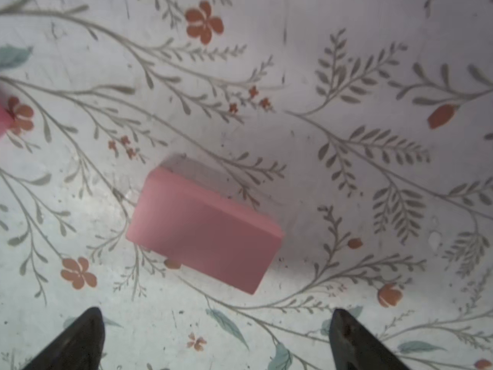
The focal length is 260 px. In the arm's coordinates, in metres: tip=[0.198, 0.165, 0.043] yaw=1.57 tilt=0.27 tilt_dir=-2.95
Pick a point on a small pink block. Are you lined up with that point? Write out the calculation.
Small pink block: pixel (188, 224)
Going straight down, the gripper lands at: (222, 275)
Offset right in the image: about -0.013 m
Offset up in the image: about 0.031 m
Image right, in the arm's axes = (cos(yaw), sin(yaw)) = (cos(1.57), sin(1.57)) = (0.001, 1.000)
Image up, in the arm's axes = (-sin(yaw), cos(yaw)) = (-1.000, 0.001)
Move = offset right * image right + offset up * image up = -0.013 * (0.001, 1.000) + 0.031 * (-1.000, 0.001) = (-0.031, -0.013) m
Target = tip + move = (0.198, 0.165) + (-0.031, -0.013) = (0.167, 0.152) m
Length of the move = sqrt((-0.031)^2 + (-0.013)^2) = 0.034 m
Lined up (within 0.02 m)? 0.034 >= 0.02, so no
